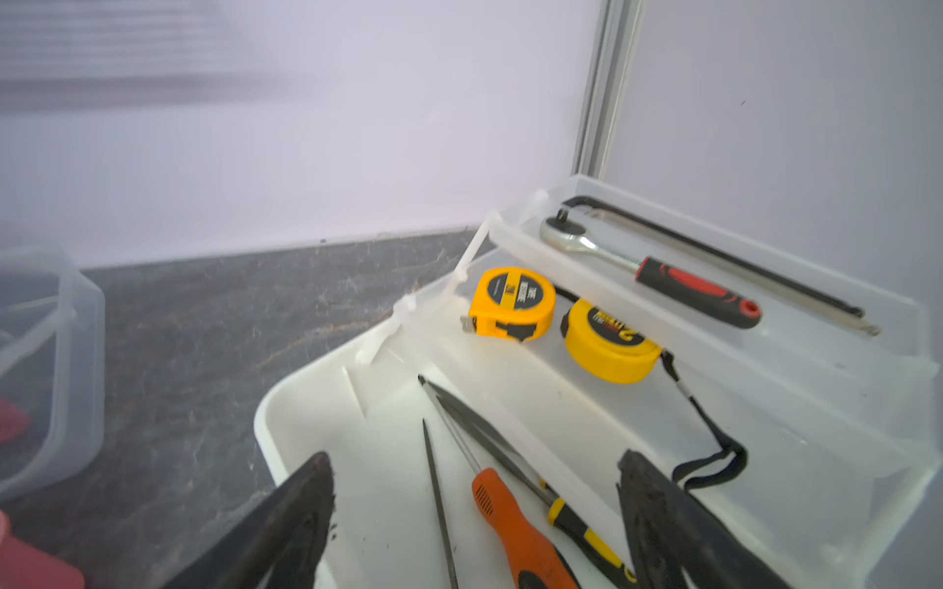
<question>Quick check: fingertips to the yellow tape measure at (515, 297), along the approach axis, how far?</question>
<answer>14.6 centimetres.</answer>
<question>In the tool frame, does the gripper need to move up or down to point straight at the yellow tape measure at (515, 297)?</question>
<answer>Down.</answer>
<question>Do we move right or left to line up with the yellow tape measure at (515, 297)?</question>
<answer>Right.</answer>
